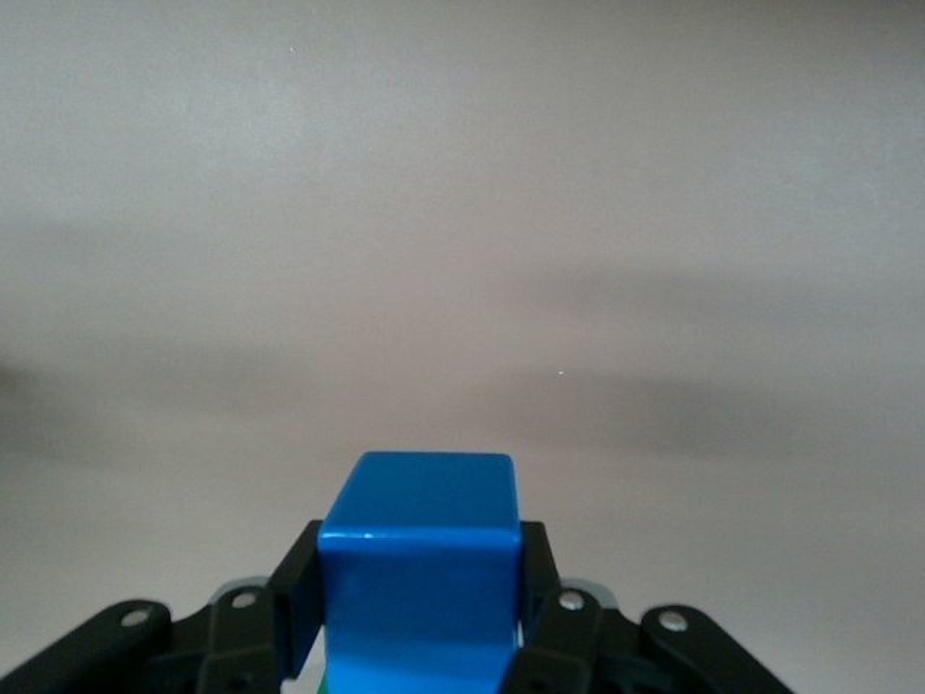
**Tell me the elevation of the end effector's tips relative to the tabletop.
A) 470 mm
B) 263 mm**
B

